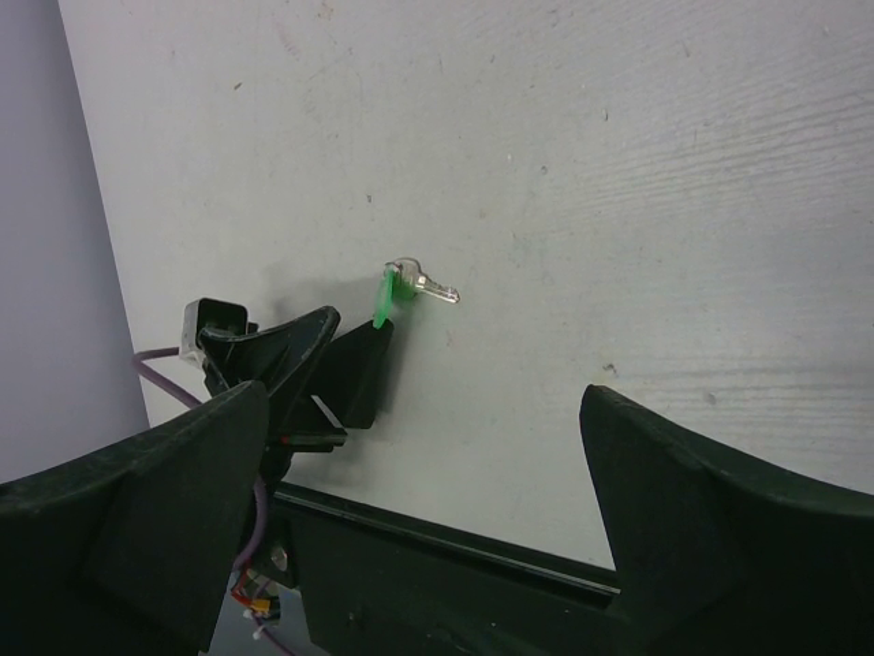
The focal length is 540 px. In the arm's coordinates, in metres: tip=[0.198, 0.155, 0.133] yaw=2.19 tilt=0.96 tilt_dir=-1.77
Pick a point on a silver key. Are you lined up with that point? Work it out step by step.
Silver key: pixel (436, 289)
Going straight down, the gripper lands at: (633, 321)
Error right in the picture ≈ -0.121 m
Error up in the picture ≈ 0.000 m
Picture right, in the arm's axes = (cos(yaw), sin(yaw)) = (cos(2.19), sin(2.19)) = (-0.580, 0.814)
Picture up, in the arm's axes = (-sin(yaw), cos(yaw)) = (-0.814, -0.580)
Move = error right · picture right + error up · picture up = -0.121 · (-0.580, 0.814) + 0.000 · (-0.814, -0.580) = (0.070, -0.098) m
New position = tip + move = (0.198, 0.155) + (0.070, -0.098) = (0.268, 0.057) m
Length of the move = √(0.070² + (-0.098)²) = 0.120 m
Lined up (within 0.02 m)? 0.120 ≥ 0.02, so no
